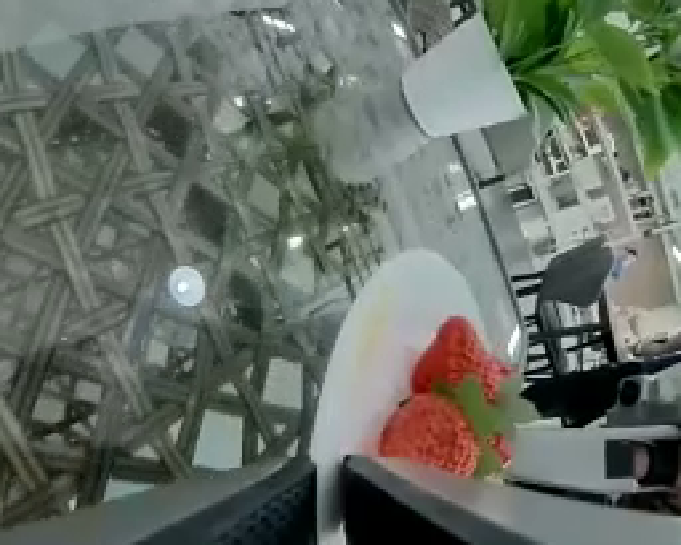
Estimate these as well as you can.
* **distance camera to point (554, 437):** 7.1 inches.
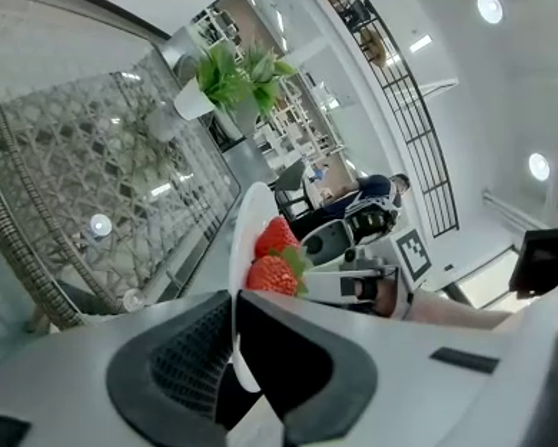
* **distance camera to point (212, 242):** 17.6 inches.
